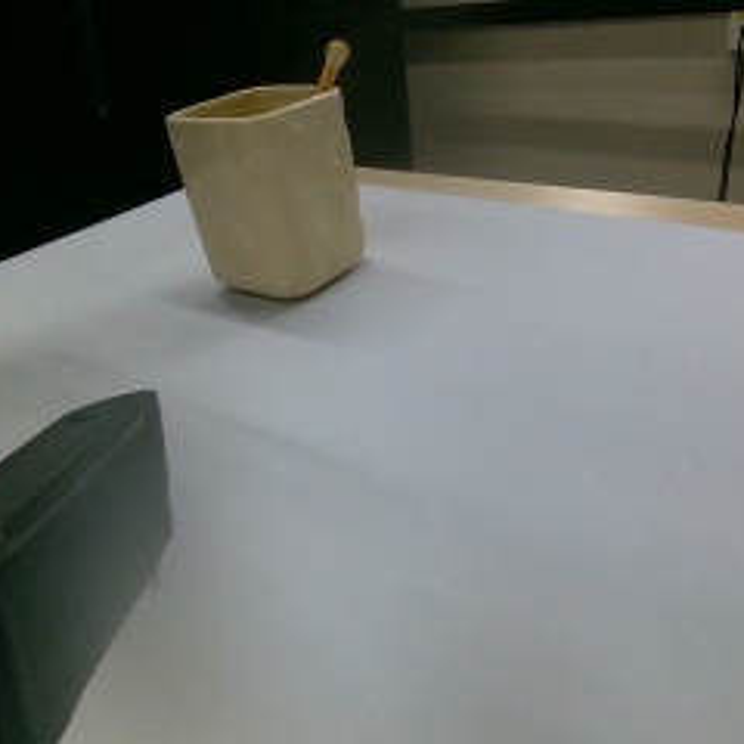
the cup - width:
10.0 centimeters
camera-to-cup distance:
35.3 centimeters
